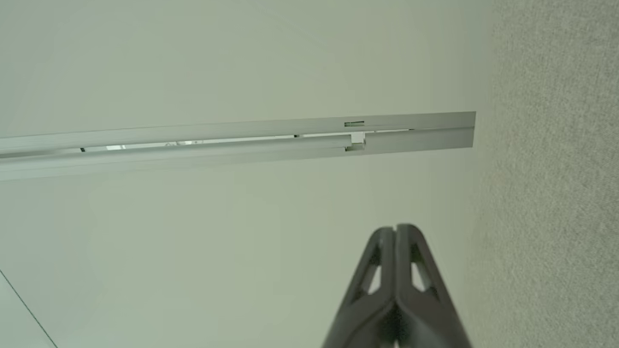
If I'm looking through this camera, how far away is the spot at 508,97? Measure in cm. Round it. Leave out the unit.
31
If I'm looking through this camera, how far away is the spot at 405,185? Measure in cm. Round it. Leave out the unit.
80
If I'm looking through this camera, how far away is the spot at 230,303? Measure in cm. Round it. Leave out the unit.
96
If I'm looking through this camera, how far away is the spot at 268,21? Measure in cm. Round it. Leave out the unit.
67
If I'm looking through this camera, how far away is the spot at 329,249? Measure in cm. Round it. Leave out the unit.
89
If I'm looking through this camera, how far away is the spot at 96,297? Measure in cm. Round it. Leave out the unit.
94
